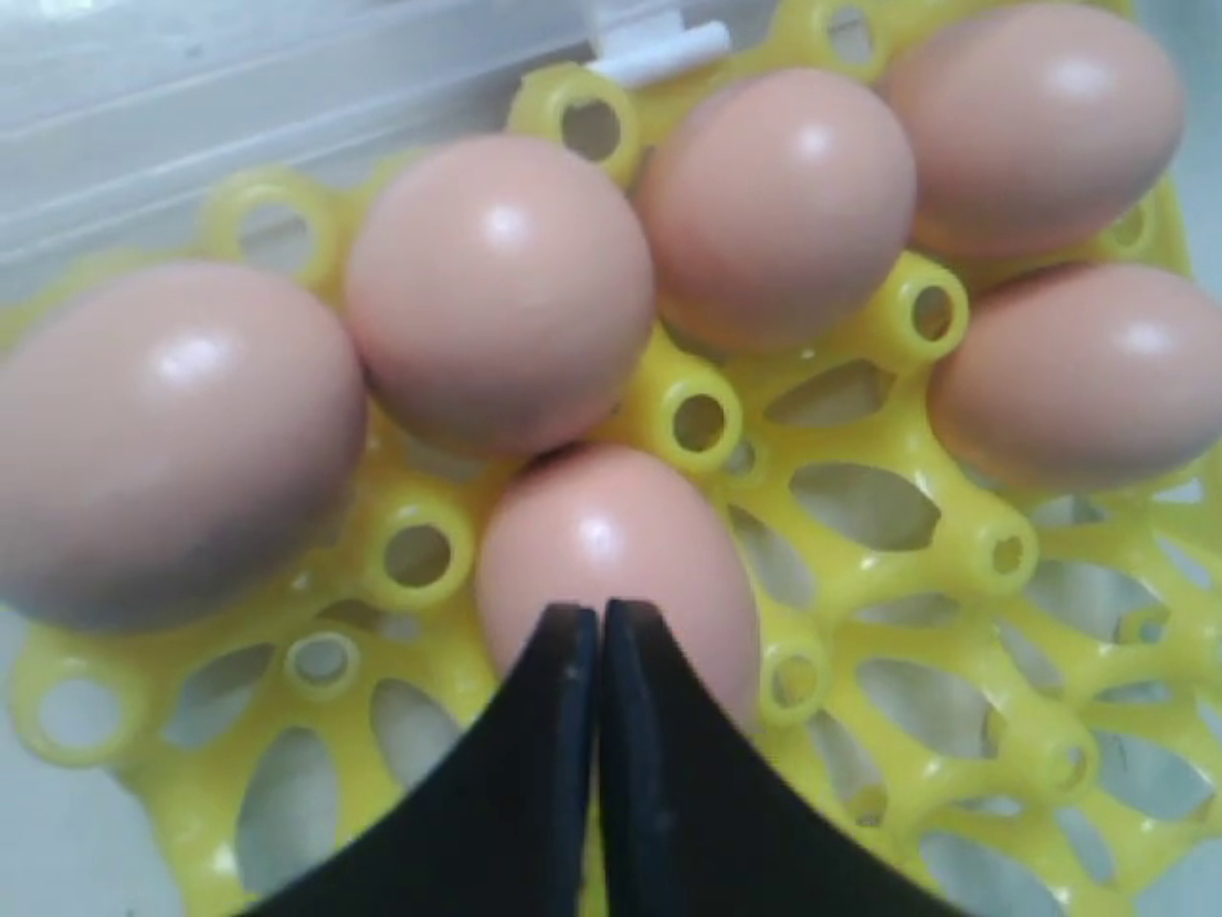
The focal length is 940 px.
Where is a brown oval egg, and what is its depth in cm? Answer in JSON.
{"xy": [184, 409], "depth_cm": 10.3}
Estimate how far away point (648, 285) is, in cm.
12.5
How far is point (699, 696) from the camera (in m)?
0.092
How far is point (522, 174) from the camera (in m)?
0.113
